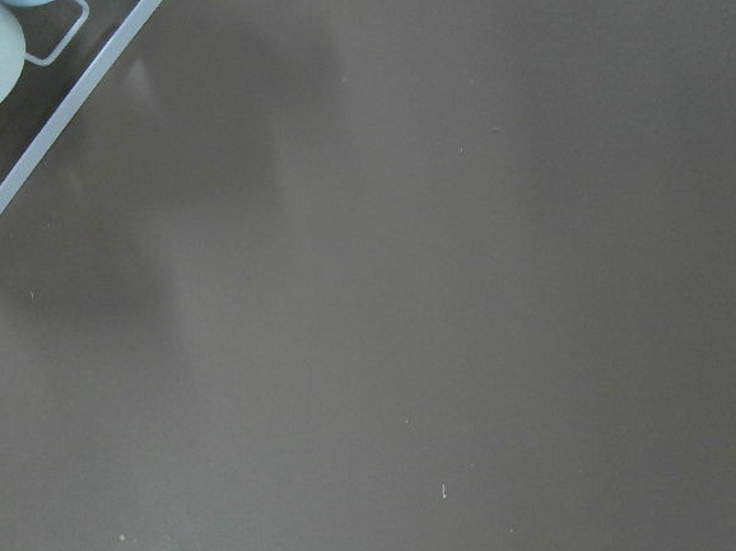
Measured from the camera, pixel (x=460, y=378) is 13.0 inches away.
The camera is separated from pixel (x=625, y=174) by 13.0 inches.
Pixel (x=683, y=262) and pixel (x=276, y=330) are 9.0 inches apart.
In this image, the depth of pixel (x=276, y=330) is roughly 13.3 inches.
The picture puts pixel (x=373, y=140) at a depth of 13.4 inches.
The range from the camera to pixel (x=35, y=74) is 13.8 inches.
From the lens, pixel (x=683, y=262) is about 12.9 inches away.
